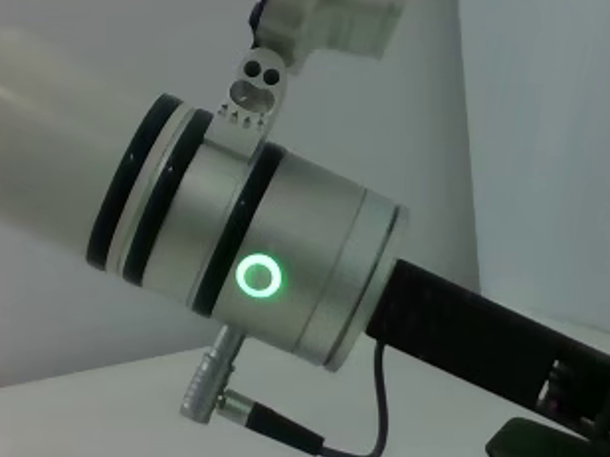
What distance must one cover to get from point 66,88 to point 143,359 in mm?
493

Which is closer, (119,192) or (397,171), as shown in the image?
(119,192)

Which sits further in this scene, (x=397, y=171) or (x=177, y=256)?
(x=397, y=171)

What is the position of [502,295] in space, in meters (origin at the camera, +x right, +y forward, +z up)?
(0.147, 0.886, -0.050)

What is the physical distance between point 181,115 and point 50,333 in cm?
47.0

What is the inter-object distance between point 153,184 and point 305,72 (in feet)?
1.702

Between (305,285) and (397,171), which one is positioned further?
(397,171)

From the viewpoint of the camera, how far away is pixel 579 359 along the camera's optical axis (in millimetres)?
347

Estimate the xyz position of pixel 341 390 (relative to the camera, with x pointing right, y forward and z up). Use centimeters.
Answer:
(2.2, 70.3, -9.6)

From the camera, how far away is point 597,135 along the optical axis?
74.6 centimetres

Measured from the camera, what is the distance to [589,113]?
749mm

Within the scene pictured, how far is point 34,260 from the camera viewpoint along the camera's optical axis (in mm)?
773

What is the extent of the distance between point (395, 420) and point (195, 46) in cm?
29.8

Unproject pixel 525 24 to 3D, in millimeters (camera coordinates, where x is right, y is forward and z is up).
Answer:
(146, 795, 135)

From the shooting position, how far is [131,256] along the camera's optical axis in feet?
1.106

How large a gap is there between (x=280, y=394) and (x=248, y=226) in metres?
0.387

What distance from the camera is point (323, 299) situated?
1.097ft

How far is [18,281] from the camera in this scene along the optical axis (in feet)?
2.529

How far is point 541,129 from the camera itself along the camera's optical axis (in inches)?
31.43

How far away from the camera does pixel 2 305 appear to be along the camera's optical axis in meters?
0.768

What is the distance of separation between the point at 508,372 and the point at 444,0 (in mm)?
570
